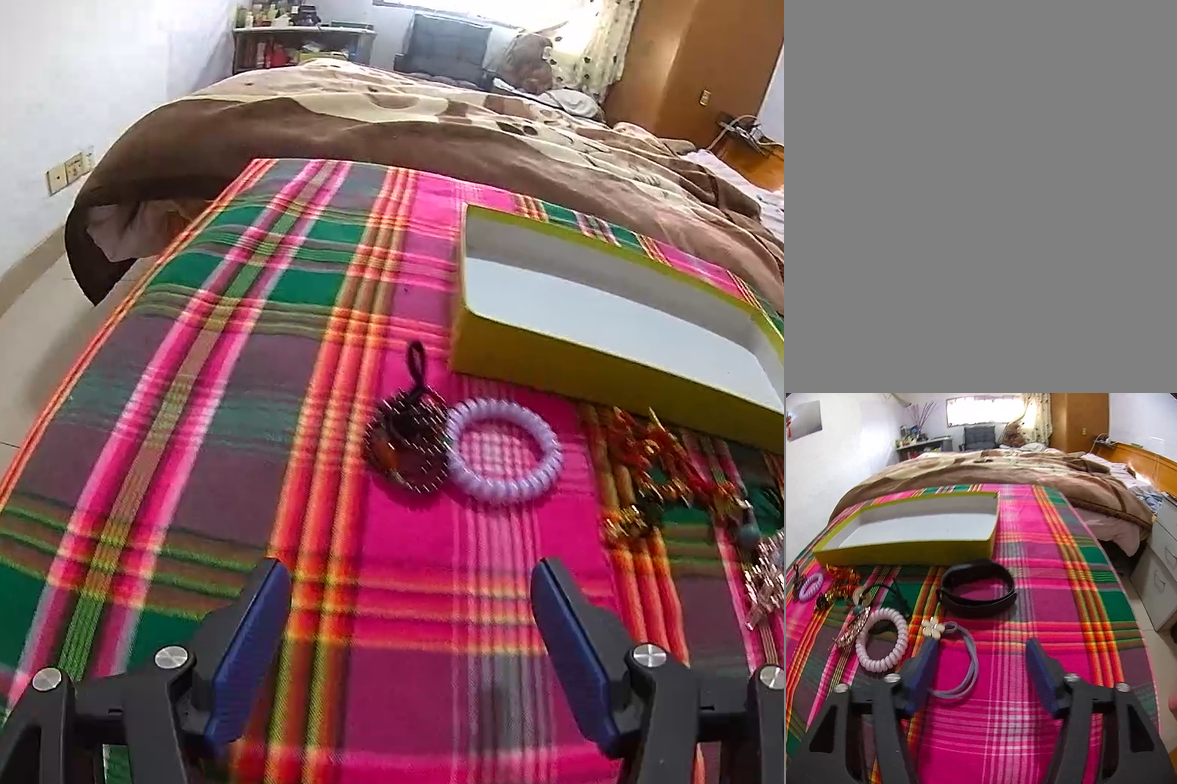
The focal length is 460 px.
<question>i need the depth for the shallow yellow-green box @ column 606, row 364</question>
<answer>The camera is 19.8 centimeters from the shallow yellow-green box @ column 606, row 364.</answer>
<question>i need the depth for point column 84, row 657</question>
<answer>The camera is 10.0 centimeters from point column 84, row 657.</answer>
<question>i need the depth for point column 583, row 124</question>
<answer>The camera is 122.6 centimeters from point column 583, row 124.</answer>
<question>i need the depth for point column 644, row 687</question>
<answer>The camera is 6.0 centimeters from point column 644, row 687.</answer>
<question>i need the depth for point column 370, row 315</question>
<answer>The camera is 24.1 centimeters from point column 370, row 315.</answer>
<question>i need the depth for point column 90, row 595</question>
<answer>The camera is 11.5 centimeters from point column 90, row 595.</answer>
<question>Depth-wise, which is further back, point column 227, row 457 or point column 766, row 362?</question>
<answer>Point column 766, row 362 is the more distant one.</answer>
